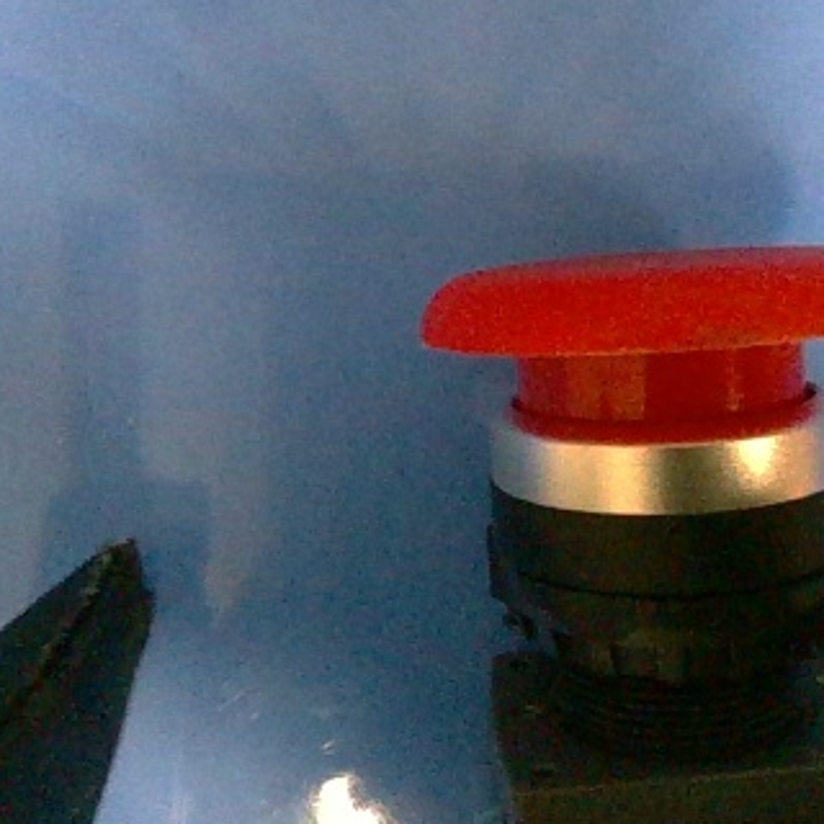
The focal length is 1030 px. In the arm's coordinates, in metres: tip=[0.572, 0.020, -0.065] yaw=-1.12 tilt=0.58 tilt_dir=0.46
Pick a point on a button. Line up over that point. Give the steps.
Button: at (670, 480)
Where the gripper would land: (514, 555)
Error right in the image ≈ 0.008 m
Error up in the image ≈ 0.010 m
Image right, in the arm's axes = (cos(yaw), sin(yaw)) = (cos(-1.12), sin(-1.12)) = (0.436, -0.900)
Image up, in the arm's axes = (-sin(yaw), cos(yaw)) = (0.900, 0.436)
Move = error right × image right + error up × image up = 0.008 × (0.436, -0.900) + 0.010 × (0.900, 0.436) = (0.012, -0.003) m
Goal = tip + move = (0.572, 0.020) + (0.012, -0.003) = (0.584, 0.017) m
Length of the move = √(0.012² + (-0.003)²) = 0.012 m
Lined up to begin with (within 0.02 m)? 0.012 < 0.02, so yes
